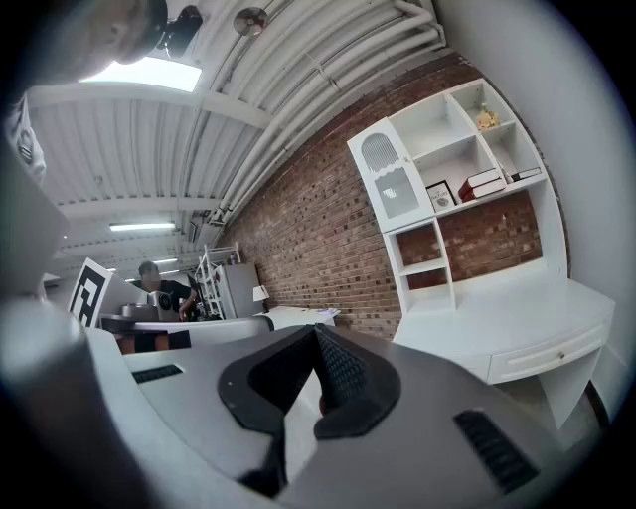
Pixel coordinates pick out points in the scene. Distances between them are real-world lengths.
The distance separating the spot at pixel (282,285) and the spot at pixel (220,233) is roughly 2.5 m.
Checking the spot at pixel (282,285) against the spot at pixel (220,233), the one with less depth is the spot at pixel (282,285).
From where the picture was taken, the spot at pixel (279,256) is about 2.0 m away.
Looking through the camera, the spot at pixel (326,244) is about 1.5 m away.
From the lens, the spot at pixel (359,167) is about 0.8 m away.
In this image, the depth of the spot at pixel (312,114) is roughly 1.2 m.
